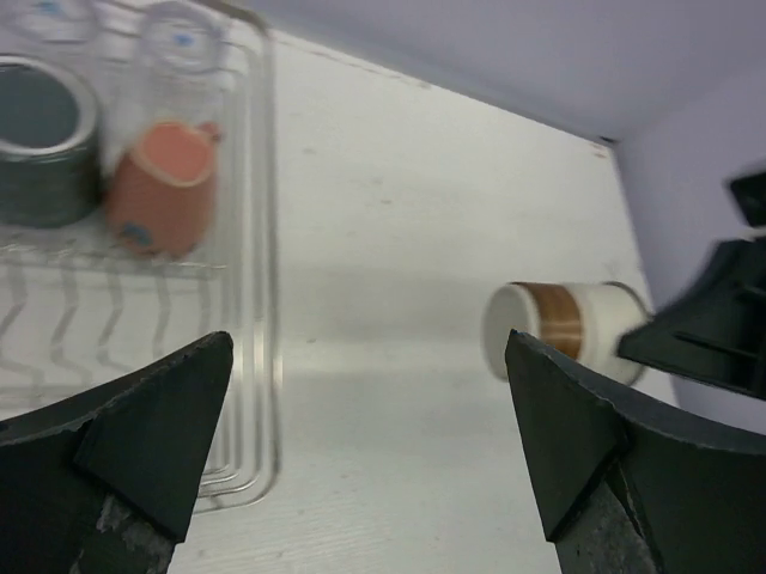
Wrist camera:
[request] Tapping the salmon-pink mug at <162, 197> on its left edge sends it which way, toward the centre or away from the centre of the image?
A) away from the centre
B) toward the centre
[reply] B
[request] If the held cup at <557, 329> and the salmon-pink mug at <162, 197> swapped places, which way would the salmon-pink mug at <162, 197> have to move across the image, left or right?
A) left
B) right
[reply] B
[request] Which half, top or bottom, does the held cup at <557, 329> occupy after the frame is given a three-quarter turn anticlockwise?
A) bottom
B) top
[reply] A
[request] Suppose the picture is drawn on a screen starting at its bottom row. Which shows up first, the held cup at <557, 329> or the dark green mug at <42, 144>?
A) the dark green mug
B) the held cup
[reply] B
[request] Swinging the camera left or right would put the dark green mug at <42, 144> farther from the centre of view. Which is it?
A) left
B) right
[reply] B
